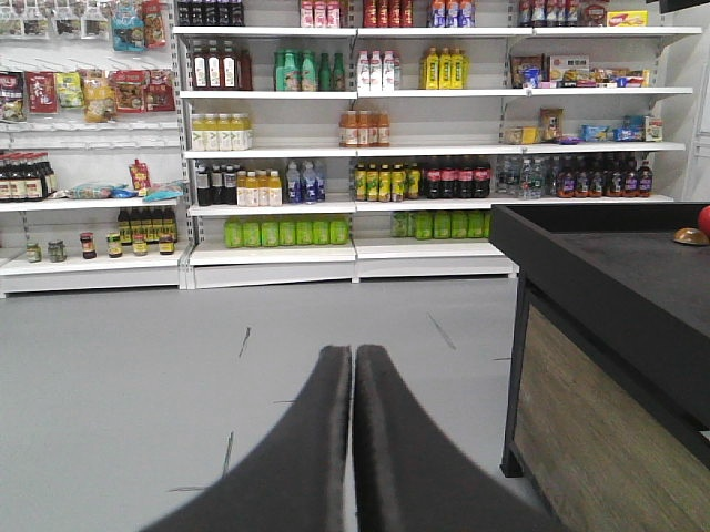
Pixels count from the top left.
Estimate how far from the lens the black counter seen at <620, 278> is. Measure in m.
The camera is 0.839 metres from the black counter seen at <620, 278>.
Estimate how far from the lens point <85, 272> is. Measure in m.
The camera is 2.778 metres from point <85, 272>.
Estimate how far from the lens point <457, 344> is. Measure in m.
The camera is 2.250 metres from point <457, 344>.
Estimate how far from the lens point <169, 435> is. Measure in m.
The camera is 1.666 metres from point <169, 435>.
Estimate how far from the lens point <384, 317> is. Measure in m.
The camera is 2.509 metres from point <384, 317>.
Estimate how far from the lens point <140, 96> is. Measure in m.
The camera is 2.904 metres from point <140, 96>.
